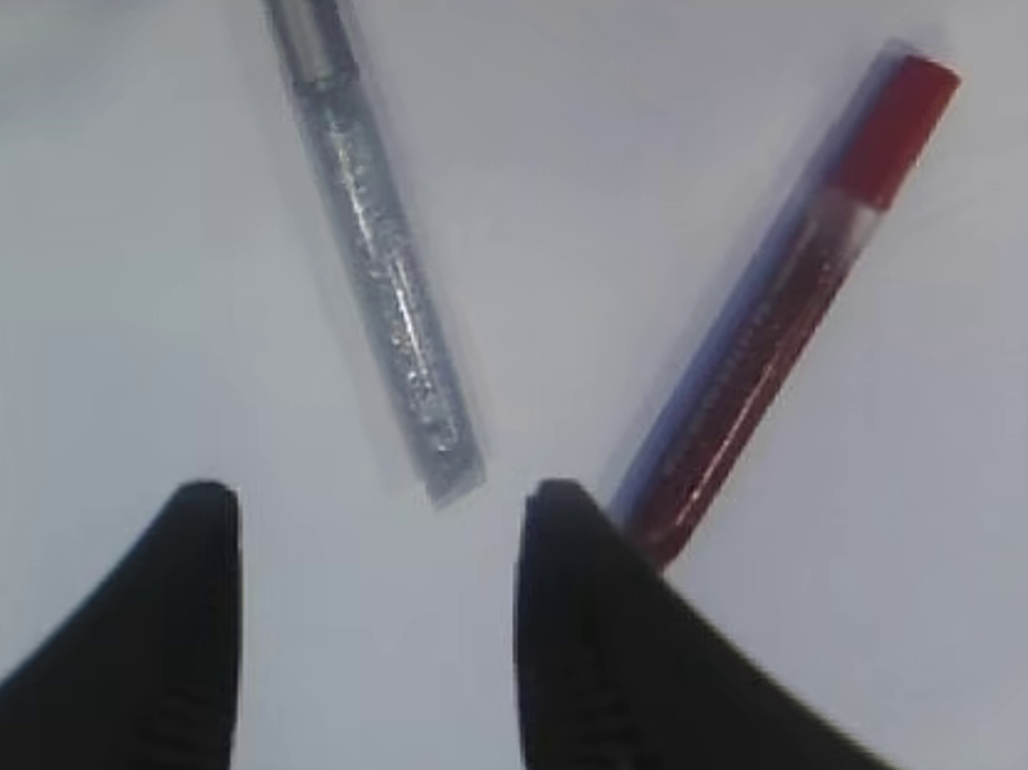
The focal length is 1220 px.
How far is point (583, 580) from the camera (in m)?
0.096
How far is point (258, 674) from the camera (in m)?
0.281
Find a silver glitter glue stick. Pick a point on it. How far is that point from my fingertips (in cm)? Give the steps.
Where the fingertips would meet: at (383, 567), depth ≈ 12.0 cm
Silver glitter glue stick: at (328, 95), depth ≈ 24.4 cm
Forward = object depth - fingertip depth = 24.4 - 12.0 = 12.4 cm
Right of the fingertips ≈ -0.9 cm
Down from the fingertips ≈ -6.2 cm
Distance = sqrt(forward^2 + right^2 + down^2) = sqrt(12.4^2 + (-0.9)^2 + (-6.2)^2) = 13.9 cm
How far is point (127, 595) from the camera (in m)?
0.094
